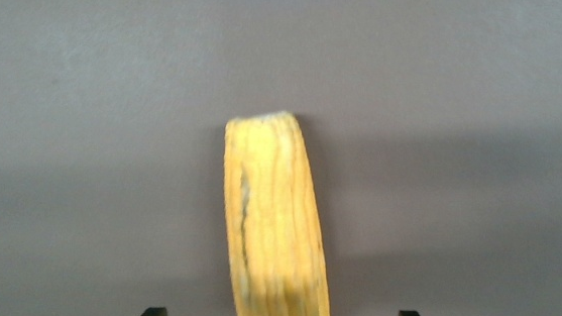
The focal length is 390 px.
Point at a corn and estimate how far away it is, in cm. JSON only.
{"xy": [276, 261], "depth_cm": 18.6}
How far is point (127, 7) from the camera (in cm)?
20.2
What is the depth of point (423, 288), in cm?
23.3
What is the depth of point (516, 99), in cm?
21.2
